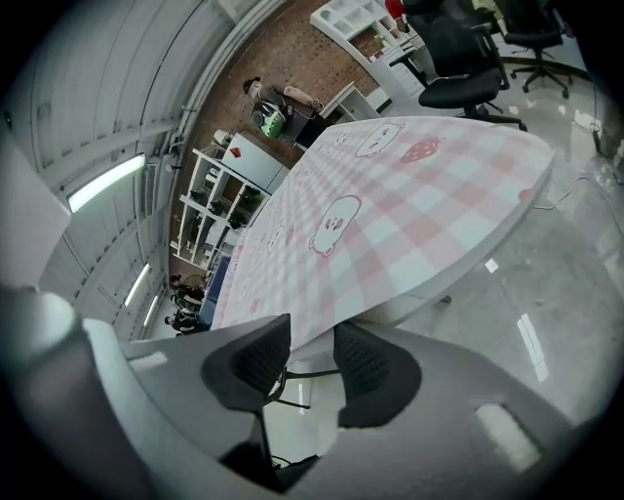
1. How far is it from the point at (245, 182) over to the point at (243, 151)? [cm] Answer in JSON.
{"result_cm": 46.7}
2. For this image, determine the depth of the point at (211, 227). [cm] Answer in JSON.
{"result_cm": 267.8}
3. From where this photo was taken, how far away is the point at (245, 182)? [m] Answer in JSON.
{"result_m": 2.104}
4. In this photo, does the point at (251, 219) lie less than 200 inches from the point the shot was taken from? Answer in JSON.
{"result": true}
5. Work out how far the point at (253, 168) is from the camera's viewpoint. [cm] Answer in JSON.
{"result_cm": 201.3}
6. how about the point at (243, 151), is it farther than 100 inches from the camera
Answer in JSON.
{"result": false}
